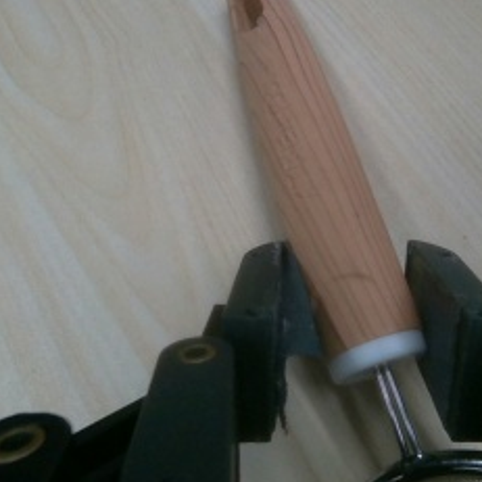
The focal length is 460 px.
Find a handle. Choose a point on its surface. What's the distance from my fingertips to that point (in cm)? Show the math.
Where the fingertips would meet: at (339, 274), depth ≈ 11.2 cm
Handle: at (339, 241), depth ≈ 8.7 cm
Ahead = object depth − fingertip depth = 8.7 − 11.2 = -2.5 cm
Right of the fingertips ≈ -0.2 cm
Down from the fingertips ≈ -0.8 cm
Total distance = √(ahead² + right² + down²) = √((-2.5)² + (-0.2)² + (-0.8)²) = 2.6 cm
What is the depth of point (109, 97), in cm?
13.1
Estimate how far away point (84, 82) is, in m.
0.133
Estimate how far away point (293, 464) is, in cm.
9.9
